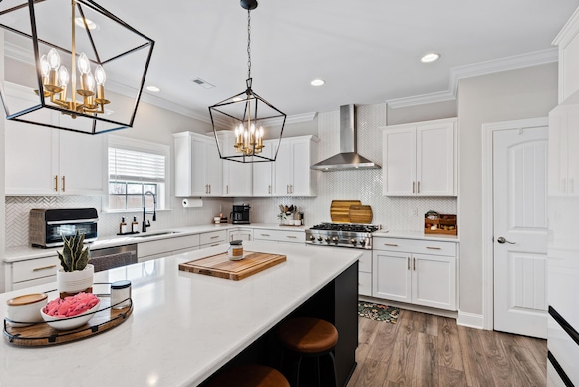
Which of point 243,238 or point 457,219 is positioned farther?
point 243,238

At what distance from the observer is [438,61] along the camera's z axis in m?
3.07

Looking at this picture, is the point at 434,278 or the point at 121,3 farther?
the point at 434,278

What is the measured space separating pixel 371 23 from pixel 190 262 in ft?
7.54

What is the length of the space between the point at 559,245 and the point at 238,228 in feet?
12.9

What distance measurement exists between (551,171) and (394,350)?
1961 millimetres

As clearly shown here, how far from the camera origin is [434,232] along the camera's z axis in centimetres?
379

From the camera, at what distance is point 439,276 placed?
11.4 ft

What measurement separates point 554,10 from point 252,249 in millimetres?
2964

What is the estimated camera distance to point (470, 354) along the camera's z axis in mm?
2682

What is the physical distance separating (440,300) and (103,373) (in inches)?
139

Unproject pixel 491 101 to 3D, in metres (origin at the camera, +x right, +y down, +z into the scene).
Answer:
(2.11, -0.96, 3.14)

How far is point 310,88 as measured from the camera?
3.84 metres

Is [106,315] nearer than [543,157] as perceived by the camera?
Yes

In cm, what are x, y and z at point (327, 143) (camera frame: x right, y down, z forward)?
(61, -81, 483)

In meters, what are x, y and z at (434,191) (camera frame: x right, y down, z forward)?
(1.78, -0.03, 3.71)

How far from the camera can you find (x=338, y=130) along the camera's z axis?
4.76 meters

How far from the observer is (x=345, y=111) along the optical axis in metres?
4.54

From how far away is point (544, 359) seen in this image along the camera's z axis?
8.53ft

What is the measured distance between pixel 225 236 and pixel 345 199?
6.34 ft

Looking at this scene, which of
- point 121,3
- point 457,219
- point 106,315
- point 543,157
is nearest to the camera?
point 106,315

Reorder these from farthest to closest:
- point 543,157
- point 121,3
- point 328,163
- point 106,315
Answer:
point 328,163 → point 543,157 → point 121,3 → point 106,315

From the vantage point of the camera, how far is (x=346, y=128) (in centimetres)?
455
